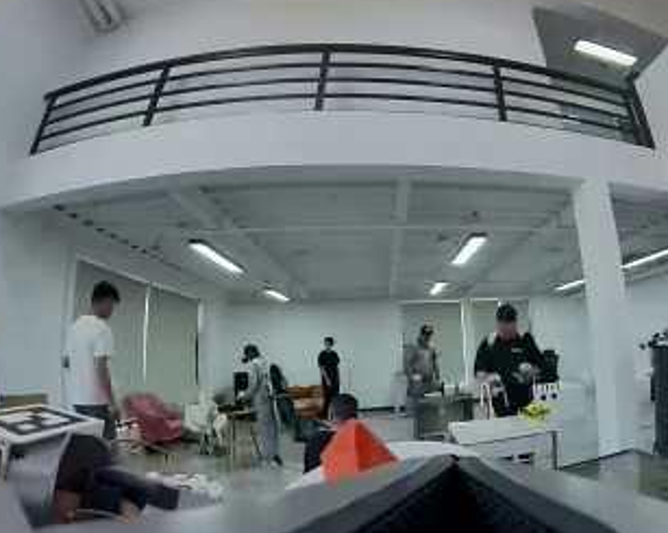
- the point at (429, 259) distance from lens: 4.625 m.
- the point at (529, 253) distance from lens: 4.265 m.
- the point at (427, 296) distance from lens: 5.048 m.
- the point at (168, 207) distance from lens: 3.378 m.
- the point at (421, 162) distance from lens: 2.112 m.
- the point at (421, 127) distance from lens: 2.176 m.
